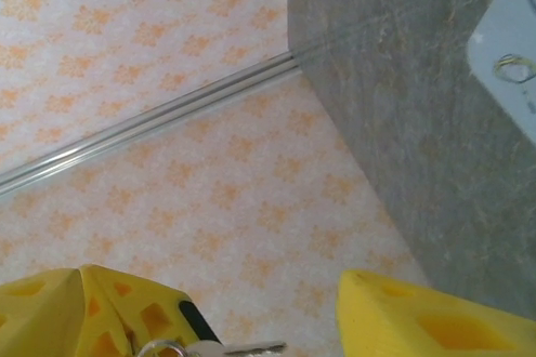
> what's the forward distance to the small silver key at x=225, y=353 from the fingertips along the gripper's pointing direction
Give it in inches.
Approx. 1.0 in.
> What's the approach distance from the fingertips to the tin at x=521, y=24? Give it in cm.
Still 8.9 cm.
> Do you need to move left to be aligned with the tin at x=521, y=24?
nope
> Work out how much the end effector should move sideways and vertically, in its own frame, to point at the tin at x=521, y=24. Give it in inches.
It's 4.6 in right and 1.5 in up.
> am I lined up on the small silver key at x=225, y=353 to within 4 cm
nope
